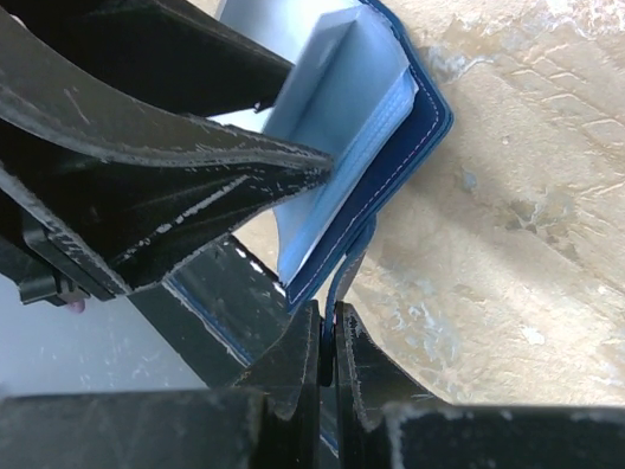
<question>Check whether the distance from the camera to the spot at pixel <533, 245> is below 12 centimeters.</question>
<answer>No</answer>
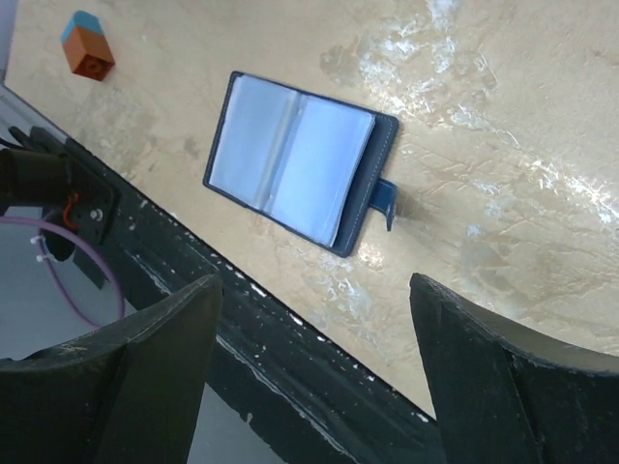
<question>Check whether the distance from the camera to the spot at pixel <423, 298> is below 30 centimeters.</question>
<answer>Yes</answer>
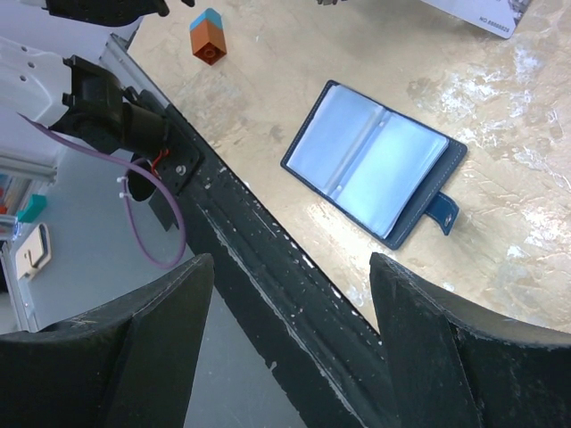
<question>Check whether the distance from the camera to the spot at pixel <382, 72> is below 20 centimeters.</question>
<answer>No</answer>
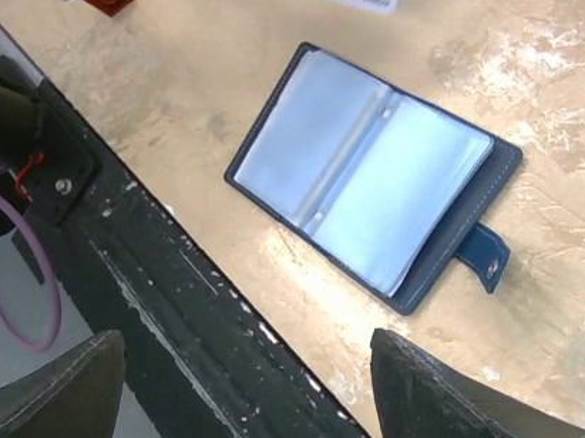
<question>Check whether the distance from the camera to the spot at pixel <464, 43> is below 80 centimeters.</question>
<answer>Yes</answer>
